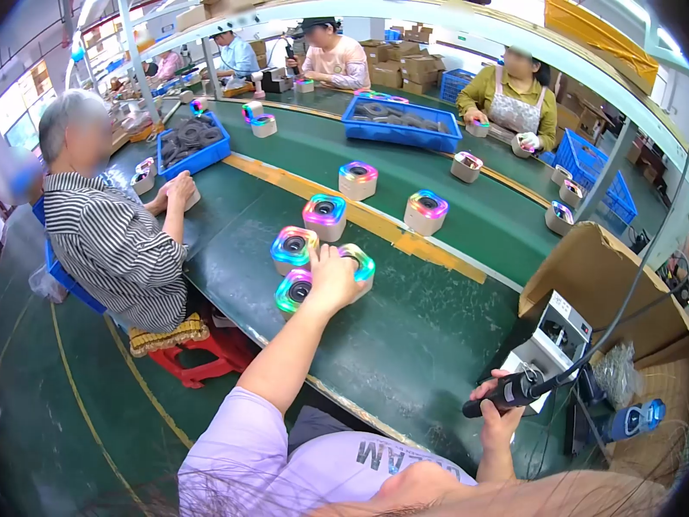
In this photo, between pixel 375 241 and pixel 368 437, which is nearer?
pixel 368 437

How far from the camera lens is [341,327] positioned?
51.0 centimetres

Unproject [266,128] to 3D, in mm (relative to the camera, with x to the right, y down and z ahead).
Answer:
(-298, -510, 916)

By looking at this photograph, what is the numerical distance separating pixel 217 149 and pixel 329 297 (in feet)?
2.47

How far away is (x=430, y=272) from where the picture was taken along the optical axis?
576 millimetres

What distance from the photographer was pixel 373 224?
656 millimetres

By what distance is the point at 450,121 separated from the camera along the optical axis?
909 mm

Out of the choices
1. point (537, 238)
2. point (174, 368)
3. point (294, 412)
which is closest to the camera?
point (294, 412)

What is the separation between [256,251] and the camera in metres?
0.61

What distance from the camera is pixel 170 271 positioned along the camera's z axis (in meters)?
0.51

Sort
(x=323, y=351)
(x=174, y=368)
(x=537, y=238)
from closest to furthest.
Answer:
1. (x=323, y=351)
2. (x=537, y=238)
3. (x=174, y=368)

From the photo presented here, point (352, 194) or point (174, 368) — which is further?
point (174, 368)

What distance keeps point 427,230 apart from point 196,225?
2.068 feet

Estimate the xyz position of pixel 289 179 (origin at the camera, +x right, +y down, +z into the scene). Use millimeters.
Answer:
(-165, -239, 763)

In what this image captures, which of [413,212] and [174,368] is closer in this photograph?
[413,212]

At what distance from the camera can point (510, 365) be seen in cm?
36.5

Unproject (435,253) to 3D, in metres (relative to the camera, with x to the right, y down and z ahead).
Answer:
(0.214, -0.012, 0.600)

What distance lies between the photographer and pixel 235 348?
0.99 metres

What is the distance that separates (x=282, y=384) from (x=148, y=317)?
0.51 m

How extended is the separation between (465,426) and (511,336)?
0.729 feet

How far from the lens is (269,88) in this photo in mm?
1255

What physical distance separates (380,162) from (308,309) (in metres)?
0.63

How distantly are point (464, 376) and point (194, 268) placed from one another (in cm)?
65.7
